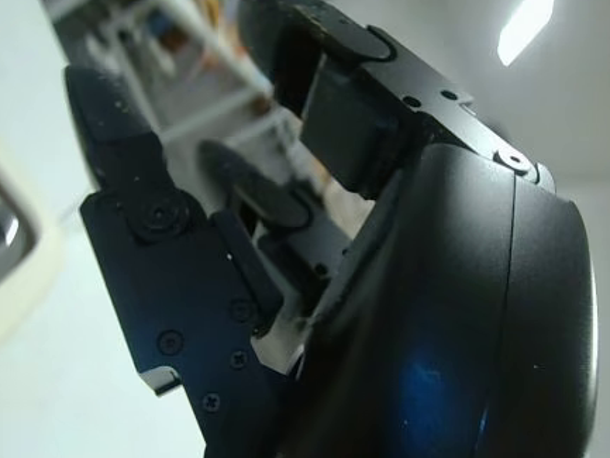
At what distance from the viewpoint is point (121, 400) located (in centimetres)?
43.1

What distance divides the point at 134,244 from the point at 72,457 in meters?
0.37

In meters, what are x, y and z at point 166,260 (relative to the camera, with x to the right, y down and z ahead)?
(-0.025, 0.006, 0.075)

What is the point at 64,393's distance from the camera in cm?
36.6

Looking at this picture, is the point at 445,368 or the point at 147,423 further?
the point at 147,423

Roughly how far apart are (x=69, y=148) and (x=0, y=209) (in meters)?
0.29

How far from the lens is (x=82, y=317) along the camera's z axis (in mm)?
420

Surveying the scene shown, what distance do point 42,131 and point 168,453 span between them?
367mm

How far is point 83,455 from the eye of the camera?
0.36 metres

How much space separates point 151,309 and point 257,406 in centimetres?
2.4

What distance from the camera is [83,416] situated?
0.38 metres

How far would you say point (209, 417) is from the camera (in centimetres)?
6.5

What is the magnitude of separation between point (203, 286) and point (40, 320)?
1.232 ft

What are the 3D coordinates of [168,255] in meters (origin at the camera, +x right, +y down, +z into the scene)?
(-0.025, 0.005, 0.076)

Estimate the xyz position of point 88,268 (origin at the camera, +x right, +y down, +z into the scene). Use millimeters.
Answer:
(-234, 43, 451)

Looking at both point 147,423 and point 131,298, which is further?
point 147,423

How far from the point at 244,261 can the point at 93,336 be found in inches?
16.44

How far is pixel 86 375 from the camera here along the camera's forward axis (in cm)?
39.7

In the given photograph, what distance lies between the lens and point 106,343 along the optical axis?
439mm

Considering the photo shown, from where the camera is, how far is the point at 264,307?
0.07 meters
